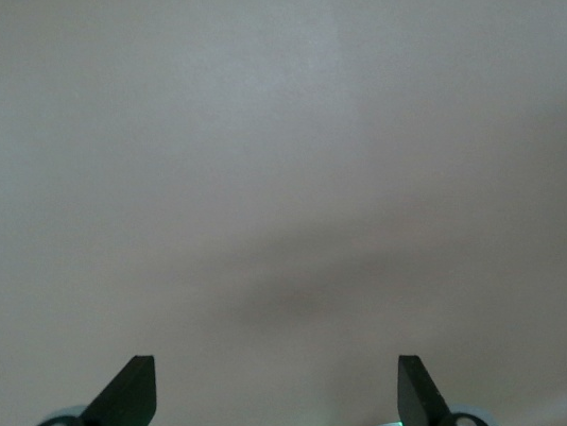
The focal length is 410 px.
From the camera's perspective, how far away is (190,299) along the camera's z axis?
2.141ft

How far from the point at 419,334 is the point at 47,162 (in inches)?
24.74

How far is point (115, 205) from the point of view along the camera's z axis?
0.626 m

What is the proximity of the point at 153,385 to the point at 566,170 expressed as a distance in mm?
666

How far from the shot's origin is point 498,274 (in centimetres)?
63.4

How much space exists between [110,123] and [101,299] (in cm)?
27.0

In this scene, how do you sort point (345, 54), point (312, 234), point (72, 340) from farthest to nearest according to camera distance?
1. point (72, 340)
2. point (312, 234)
3. point (345, 54)

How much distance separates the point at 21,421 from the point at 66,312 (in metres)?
0.210

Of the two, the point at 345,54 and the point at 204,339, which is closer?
the point at 345,54

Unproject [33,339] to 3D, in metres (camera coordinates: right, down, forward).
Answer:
(-0.395, 0.200, 0.670)

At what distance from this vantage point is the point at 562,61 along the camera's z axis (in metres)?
0.570

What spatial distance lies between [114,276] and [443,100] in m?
0.563

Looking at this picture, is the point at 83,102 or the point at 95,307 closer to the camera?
the point at 83,102

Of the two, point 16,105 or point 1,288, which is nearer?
point 16,105

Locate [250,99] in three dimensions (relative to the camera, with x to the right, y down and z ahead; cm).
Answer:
(-4.7, -16.3, 59.1)

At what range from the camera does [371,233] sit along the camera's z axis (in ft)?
2.053

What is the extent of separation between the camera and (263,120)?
0.596 m

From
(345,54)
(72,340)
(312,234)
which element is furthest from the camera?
(72,340)

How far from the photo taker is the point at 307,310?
0.652 metres

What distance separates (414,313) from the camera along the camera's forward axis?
0.649 m

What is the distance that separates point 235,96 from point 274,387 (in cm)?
46.5

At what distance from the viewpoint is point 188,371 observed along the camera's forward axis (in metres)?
0.676

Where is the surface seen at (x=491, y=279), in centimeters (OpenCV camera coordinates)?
(32.9, 10.6, 63.6)
